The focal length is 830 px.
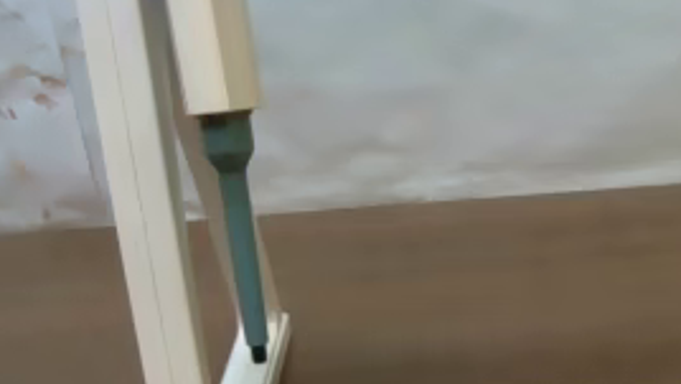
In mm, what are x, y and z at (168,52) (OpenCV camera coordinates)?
(-59, -49, 328)

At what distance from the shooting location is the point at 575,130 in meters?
0.612

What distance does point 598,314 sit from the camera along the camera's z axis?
45.8 cm

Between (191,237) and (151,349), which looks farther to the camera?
(191,237)

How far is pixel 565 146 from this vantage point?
2.020 ft

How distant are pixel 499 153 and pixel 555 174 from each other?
1.81 inches

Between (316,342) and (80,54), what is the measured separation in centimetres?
27.9

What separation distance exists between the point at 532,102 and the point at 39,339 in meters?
0.358

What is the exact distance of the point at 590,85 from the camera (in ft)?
1.967

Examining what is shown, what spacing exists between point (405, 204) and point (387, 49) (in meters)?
0.113

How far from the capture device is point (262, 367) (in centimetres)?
42.9

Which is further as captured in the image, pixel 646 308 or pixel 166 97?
pixel 646 308

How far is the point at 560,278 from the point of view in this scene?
502 mm

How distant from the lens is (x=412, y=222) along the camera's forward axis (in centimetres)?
60.4

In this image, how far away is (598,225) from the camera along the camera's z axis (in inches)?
22.13

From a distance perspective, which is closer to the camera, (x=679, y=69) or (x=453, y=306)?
(x=453, y=306)

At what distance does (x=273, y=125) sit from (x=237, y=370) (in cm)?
24.2

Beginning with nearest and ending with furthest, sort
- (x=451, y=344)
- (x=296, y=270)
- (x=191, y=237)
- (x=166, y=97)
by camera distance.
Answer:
(x=166, y=97), (x=451, y=344), (x=296, y=270), (x=191, y=237)

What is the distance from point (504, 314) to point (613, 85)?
221 millimetres

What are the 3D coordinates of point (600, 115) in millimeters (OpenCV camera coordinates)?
(193, -58, 605)

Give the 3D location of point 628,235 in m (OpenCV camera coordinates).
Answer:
(0.195, 0.028, 0.544)

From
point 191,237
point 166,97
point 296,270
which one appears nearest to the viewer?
point 166,97

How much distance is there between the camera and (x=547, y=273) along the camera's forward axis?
51.0 centimetres
